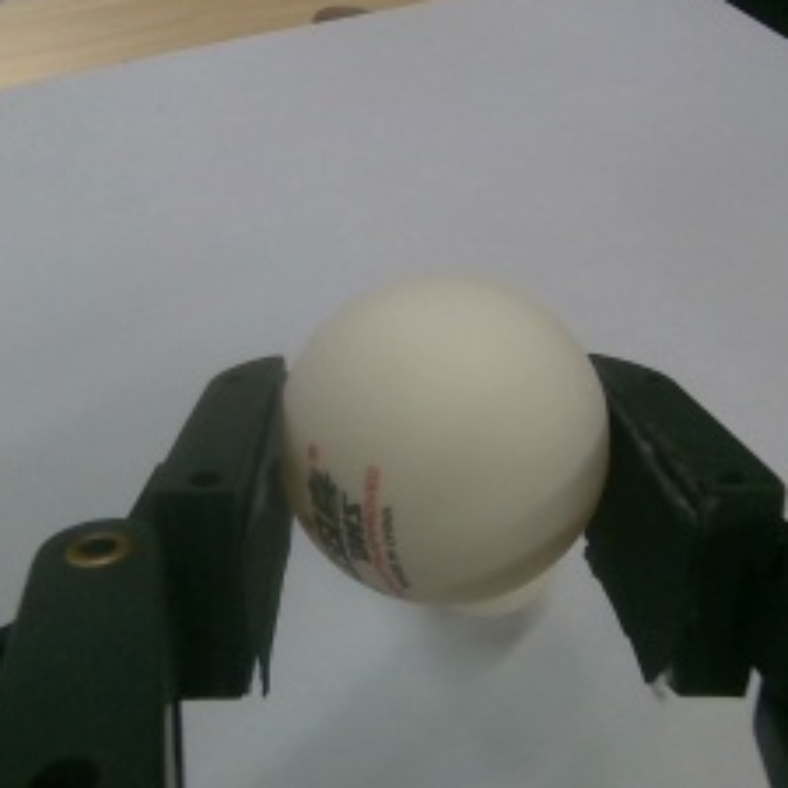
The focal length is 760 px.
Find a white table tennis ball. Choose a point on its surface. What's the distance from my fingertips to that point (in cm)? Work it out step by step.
Where the fingertips would meet: at (426, 421), depth ≈ 11.4 cm
White table tennis ball: at (446, 411), depth ≈ 6.5 cm
Forward = object depth - fingertip depth = 6.5 - 11.4 = -4.9 cm
Right of the fingertips ≈ -0.2 cm
Down from the fingertips ≈ -0.4 cm
Total distance = √(forward² + right² + down²) = √((-4.9)² + (-0.2)² + (-0.4)²) = 4.9 cm
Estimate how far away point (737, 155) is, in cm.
38.4
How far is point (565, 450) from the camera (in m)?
0.069
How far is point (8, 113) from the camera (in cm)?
29.1
